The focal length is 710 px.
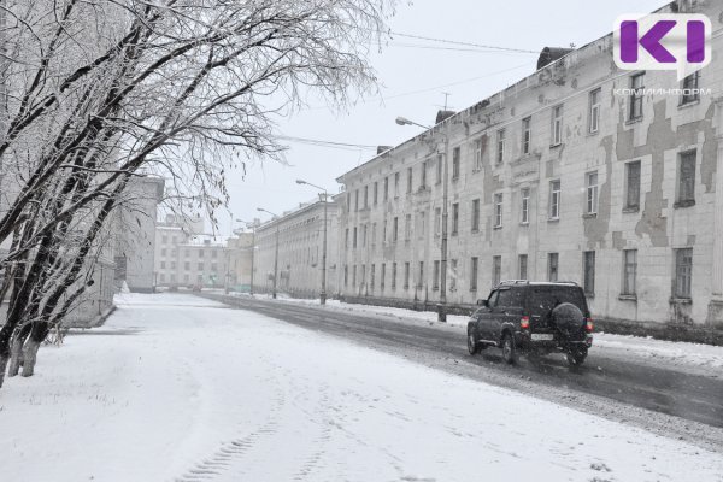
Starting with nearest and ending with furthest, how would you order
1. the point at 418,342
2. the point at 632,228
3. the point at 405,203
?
the point at 418,342, the point at 632,228, the point at 405,203

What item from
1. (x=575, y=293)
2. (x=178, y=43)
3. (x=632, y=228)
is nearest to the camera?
(x=178, y=43)

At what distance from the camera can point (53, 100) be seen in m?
7.32

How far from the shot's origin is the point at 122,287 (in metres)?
62.4

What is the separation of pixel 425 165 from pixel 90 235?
39.9m

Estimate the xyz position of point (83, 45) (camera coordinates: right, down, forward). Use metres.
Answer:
(-2.78, -1.96, 7.09)

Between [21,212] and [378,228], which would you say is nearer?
[21,212]

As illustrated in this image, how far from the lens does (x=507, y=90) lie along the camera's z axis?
119ft

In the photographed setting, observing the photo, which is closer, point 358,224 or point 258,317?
point 258,317

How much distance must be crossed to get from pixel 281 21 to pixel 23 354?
25.2 feet

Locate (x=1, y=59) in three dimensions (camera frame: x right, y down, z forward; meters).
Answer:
(-3.77, -1.90, 7.44)

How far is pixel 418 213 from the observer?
49.2 m

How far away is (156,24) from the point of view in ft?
20.9

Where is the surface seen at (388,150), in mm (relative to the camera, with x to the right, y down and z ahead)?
(2105, -7063, 55094)

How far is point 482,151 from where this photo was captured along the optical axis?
1576 inches

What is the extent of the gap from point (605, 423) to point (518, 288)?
761cm

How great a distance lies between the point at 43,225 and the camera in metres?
8.27

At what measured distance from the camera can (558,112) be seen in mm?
32500

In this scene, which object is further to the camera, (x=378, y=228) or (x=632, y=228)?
(x=378, y=228)

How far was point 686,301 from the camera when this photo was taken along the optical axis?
23375 millimetres

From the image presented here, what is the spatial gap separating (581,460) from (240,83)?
5361mm

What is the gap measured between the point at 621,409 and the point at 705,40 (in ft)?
59.6

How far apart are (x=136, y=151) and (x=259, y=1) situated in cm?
236
